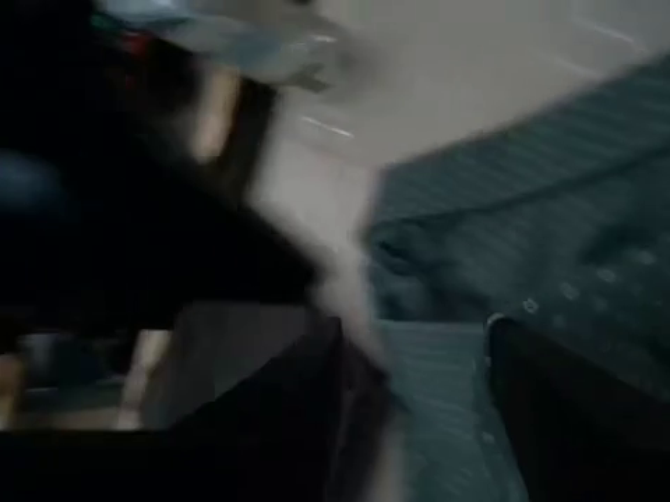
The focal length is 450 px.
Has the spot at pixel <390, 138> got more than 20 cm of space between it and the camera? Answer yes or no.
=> yes
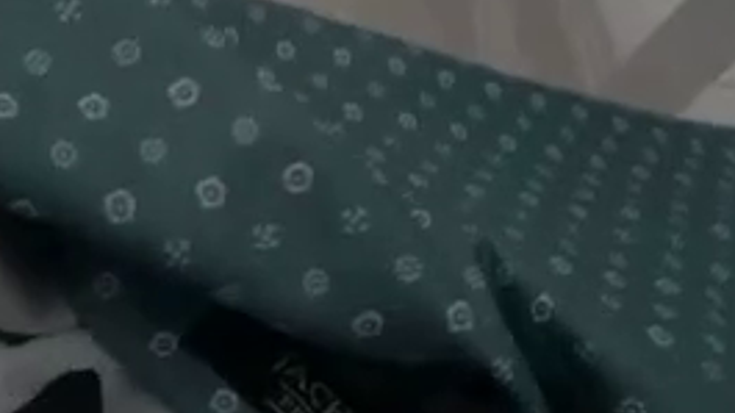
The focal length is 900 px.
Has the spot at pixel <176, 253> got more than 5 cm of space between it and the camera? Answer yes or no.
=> yes
